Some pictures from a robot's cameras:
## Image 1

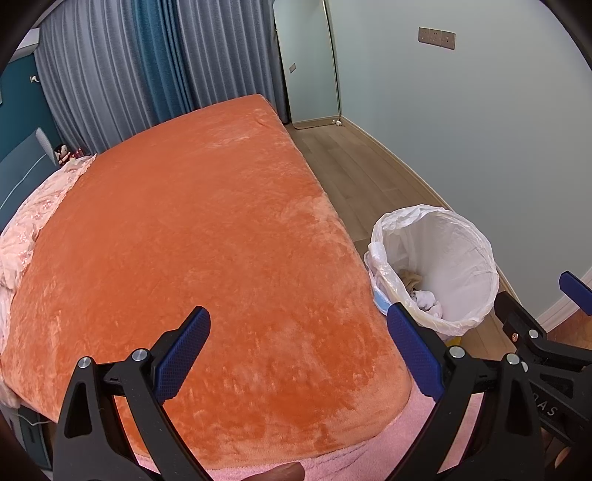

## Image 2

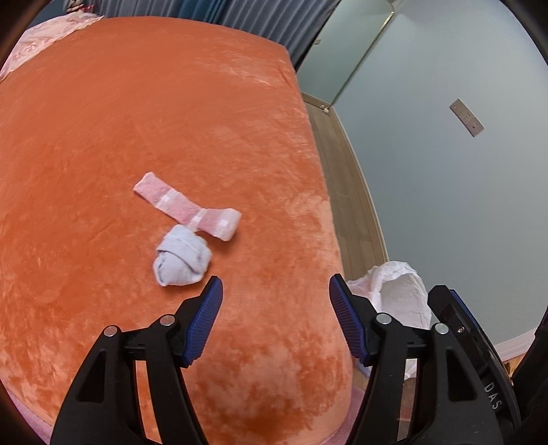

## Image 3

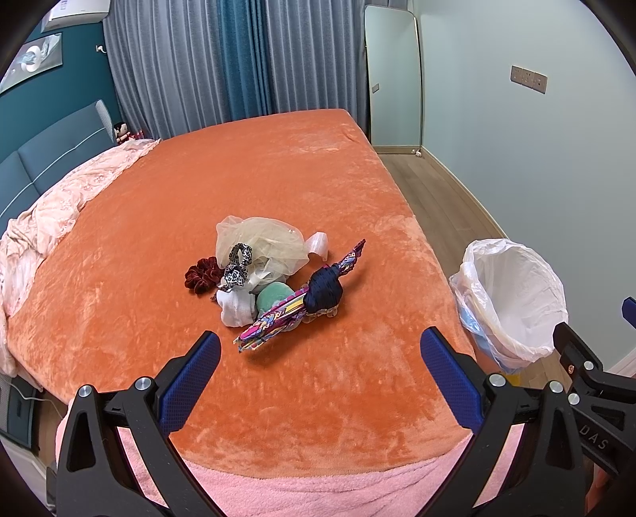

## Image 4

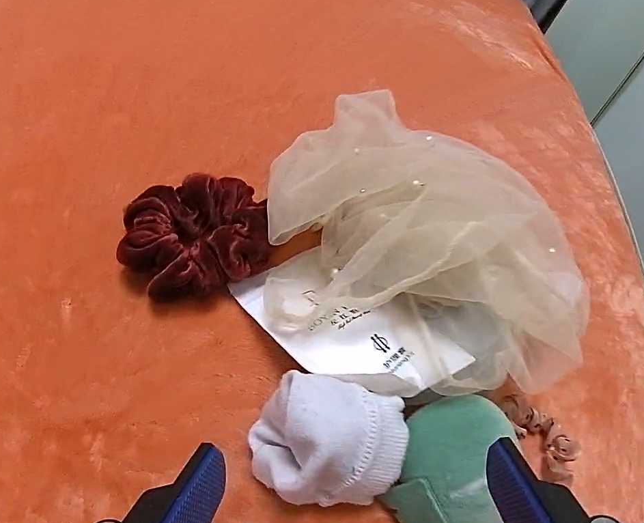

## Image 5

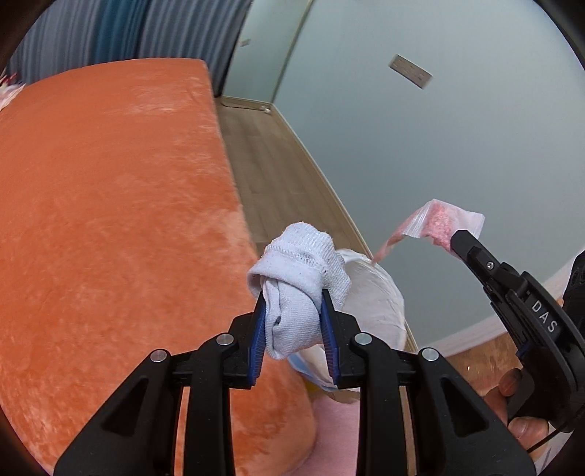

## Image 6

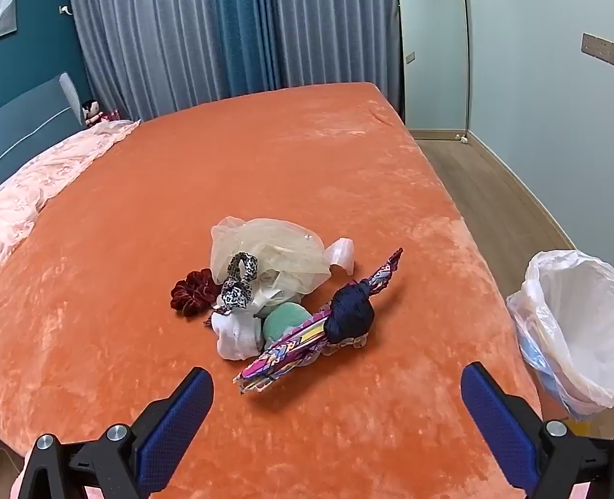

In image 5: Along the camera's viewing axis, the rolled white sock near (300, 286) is 10.6 cm out.
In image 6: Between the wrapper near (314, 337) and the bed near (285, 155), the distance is 58.5 cm.
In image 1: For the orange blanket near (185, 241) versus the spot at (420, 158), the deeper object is the spot at (420, 158).
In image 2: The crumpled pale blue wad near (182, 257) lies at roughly 21.1 cm from the camera.
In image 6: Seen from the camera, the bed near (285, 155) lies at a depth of 77.2 cm.
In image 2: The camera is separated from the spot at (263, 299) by 26.6 cm.
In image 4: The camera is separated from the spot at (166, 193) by 21.2 cm.
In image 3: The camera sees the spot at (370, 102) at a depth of 177.8 cm.
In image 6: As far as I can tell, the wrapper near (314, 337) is 29.9 cm from the camera.
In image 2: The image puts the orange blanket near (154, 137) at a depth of 31.0 cm.
